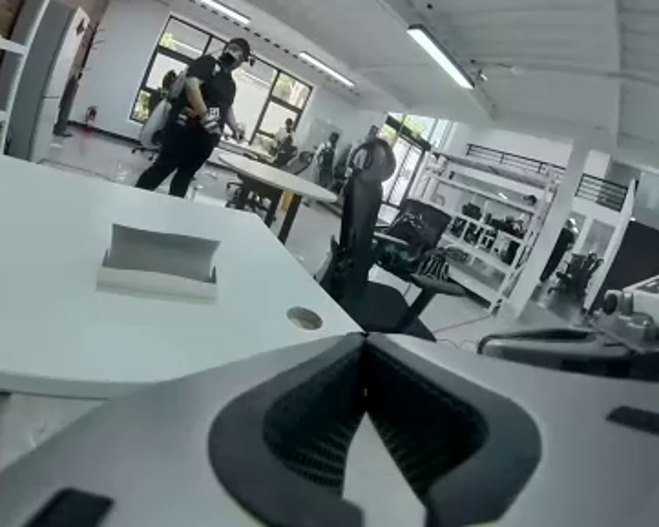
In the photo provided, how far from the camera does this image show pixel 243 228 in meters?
0.71

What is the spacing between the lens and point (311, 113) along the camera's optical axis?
4826mm

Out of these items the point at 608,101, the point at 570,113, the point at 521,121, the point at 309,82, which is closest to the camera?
the point at 608,101

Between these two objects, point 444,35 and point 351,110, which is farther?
point 351,110

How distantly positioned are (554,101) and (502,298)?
9.101 feet

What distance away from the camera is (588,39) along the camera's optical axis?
4.109 feet

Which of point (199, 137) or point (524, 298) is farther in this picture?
point (524, 298)

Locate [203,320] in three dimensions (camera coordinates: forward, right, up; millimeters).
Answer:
(366, -169, -80)

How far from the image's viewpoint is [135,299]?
1.103 feet

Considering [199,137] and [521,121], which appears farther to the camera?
[521,121]

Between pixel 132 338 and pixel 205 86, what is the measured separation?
2.12 meters

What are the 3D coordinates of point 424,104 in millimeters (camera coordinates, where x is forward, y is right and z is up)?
(4299, 1738, 2895)

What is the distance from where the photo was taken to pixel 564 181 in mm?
2864

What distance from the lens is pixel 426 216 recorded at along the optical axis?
2324 millimetres

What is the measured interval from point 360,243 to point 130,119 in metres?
5.63

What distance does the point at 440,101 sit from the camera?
13.489 feet

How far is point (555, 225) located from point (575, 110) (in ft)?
5.26

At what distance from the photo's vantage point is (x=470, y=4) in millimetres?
1626

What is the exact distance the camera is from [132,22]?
3217mm

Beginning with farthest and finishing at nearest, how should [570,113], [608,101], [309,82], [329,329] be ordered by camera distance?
1. [309,82]
2. [570,113]
3. [608,101]
4. [329,329]

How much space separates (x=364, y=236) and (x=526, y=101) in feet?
12.65

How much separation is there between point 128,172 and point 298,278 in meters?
3.69

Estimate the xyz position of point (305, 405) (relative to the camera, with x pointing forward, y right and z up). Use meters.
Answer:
(0.086, -0.008, -0.045)
